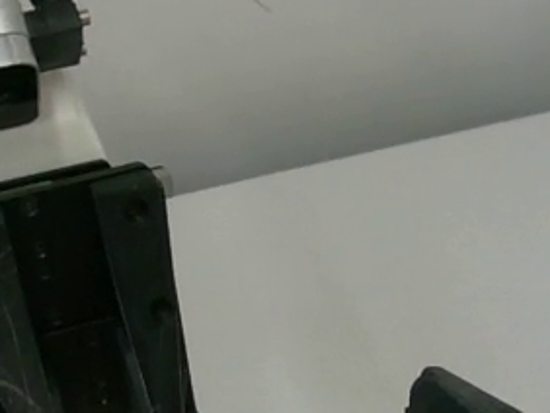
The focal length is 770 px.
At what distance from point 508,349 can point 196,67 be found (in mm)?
429

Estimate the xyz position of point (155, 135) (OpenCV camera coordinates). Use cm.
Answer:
(-13.8, -8.0, 87.6)

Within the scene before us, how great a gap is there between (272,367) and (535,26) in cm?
51.4

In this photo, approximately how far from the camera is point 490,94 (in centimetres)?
95.0

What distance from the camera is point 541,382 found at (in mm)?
612

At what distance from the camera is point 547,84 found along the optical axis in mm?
958

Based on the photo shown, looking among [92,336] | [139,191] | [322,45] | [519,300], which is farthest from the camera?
[322,45]

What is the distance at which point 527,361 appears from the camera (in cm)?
62.8

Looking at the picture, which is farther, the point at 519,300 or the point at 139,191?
the point at 519,300

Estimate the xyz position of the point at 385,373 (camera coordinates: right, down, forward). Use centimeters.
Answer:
(8.9, 13.7, 62.9)

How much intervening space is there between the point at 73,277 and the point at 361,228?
53.0cm

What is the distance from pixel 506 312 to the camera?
26.22 inches

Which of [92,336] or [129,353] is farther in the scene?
[92,336]

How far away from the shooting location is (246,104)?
87.9 centimetres

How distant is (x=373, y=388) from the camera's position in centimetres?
61.8

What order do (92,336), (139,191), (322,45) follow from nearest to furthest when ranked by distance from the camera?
(139,191)
(92,336)
(322,45)

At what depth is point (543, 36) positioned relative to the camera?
912mm

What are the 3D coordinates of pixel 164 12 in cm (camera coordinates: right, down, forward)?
(-11.3, -19.4, 78.4)

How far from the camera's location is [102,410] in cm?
26.8

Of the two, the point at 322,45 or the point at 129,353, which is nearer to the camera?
the point at 129,353

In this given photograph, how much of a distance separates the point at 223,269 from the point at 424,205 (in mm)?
208

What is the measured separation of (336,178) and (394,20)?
0.608 ft

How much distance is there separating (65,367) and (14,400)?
0.130 ft
